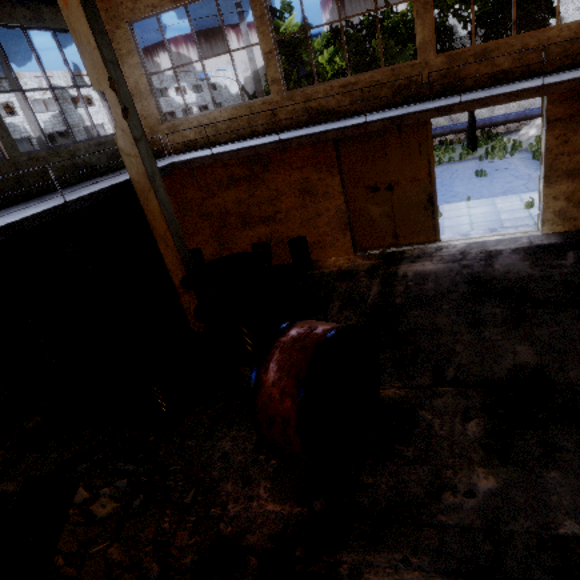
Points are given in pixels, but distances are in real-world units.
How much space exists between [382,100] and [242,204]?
5.36m

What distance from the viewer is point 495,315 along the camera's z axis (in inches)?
344

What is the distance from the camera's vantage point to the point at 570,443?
5.40m

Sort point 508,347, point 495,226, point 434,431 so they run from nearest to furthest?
1. point 434,431
2. point 508,347
3. point 495,226

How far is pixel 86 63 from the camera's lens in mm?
9229

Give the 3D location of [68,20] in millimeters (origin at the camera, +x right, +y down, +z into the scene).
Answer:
(-4131, -5034, 8963)

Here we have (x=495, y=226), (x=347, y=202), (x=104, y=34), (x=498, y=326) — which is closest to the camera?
(x=498, y=326)

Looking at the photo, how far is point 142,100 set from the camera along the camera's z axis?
1400cm

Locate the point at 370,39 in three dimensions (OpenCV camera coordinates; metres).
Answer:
(4.56, -13.80, 24.78)

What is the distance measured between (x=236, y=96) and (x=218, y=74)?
557cm

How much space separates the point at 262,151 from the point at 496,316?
6.83 m

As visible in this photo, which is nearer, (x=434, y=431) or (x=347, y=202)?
(x=434, y=431)

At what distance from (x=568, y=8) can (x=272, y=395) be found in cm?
3375

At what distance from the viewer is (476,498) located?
5.05 metres

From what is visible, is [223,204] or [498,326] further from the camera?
[223,204]

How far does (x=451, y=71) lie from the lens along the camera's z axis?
1108 cm

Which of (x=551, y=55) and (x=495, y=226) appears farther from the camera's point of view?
(x=495, y=226)

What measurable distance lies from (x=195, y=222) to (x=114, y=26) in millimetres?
5760

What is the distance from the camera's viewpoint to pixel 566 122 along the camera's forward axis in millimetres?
10725

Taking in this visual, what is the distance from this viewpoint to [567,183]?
11.3m

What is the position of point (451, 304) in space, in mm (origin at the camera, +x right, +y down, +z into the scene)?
(3755, 358, 9614)

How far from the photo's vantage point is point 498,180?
1965 cm

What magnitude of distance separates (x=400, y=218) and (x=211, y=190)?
6218 millimetres
